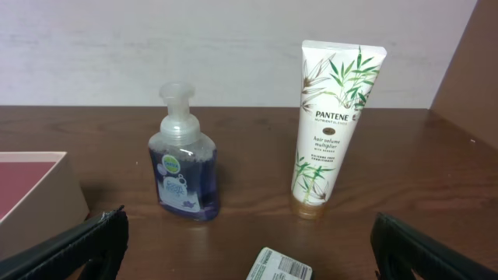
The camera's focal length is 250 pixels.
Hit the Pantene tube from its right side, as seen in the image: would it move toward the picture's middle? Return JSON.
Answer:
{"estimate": "yes"}
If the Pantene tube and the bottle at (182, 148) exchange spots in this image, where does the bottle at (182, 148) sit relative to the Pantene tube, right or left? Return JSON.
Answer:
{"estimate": "right"}
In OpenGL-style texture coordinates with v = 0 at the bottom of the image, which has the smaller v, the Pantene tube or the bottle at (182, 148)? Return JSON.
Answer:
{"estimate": "the bottle"}
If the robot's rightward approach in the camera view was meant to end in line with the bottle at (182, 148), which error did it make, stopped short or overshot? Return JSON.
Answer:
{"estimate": "overshot"}
